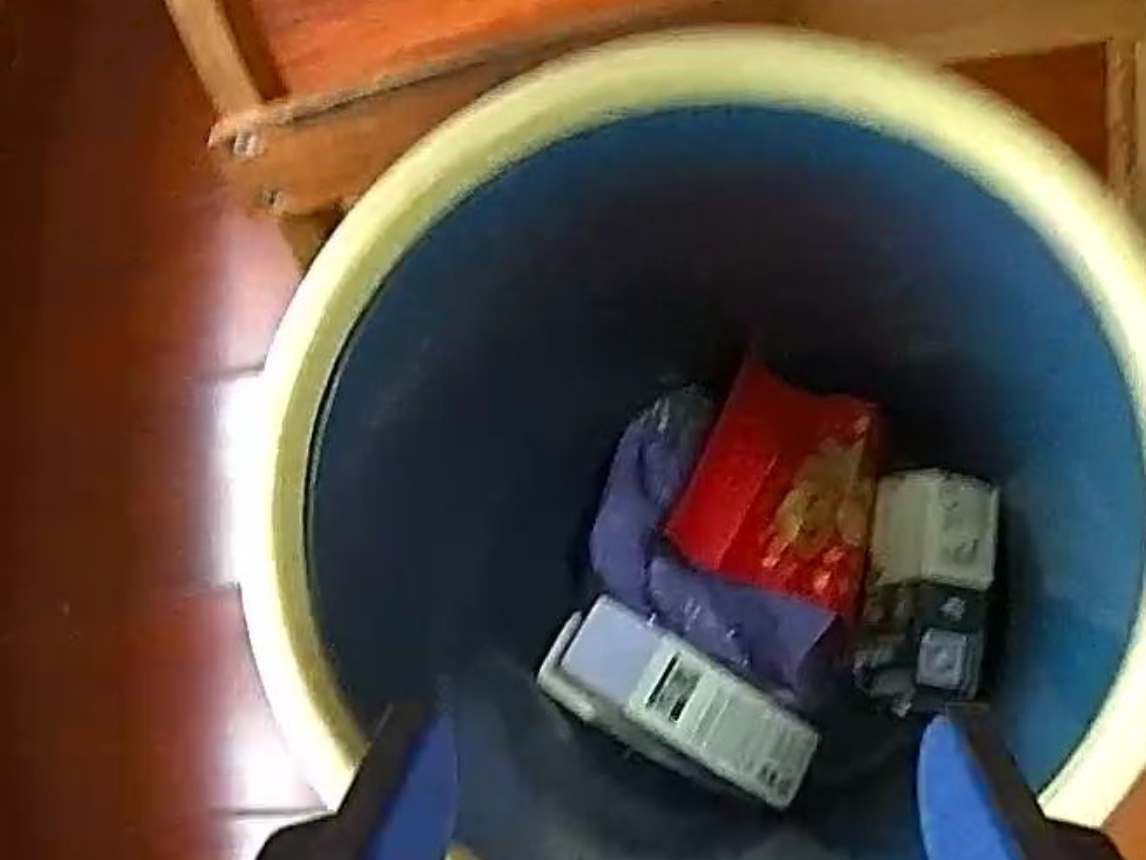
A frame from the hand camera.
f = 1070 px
Ignore everything else; how wide is the red packet? A rough figure will do. Tell me briefly.

The true width of the red packet is 8 cm.

For my depth test, please say which of the purple wrapper and the small printed carton is the farther object. Use a full sentence.

For the purple wrapper versus the small printed carton, the deeper object is the purple wrapper.

I need to know which of the crossbar and the red packet is farther from the camera. Use a full sentence.

In terms of distance to the camera, between the crossbar and the red packet the larger belongs to the red packet.

What's the camera depth reading for the white box? A rough figure will do. Use a full sentence.

The range from the camera to the white box is 41 cm.

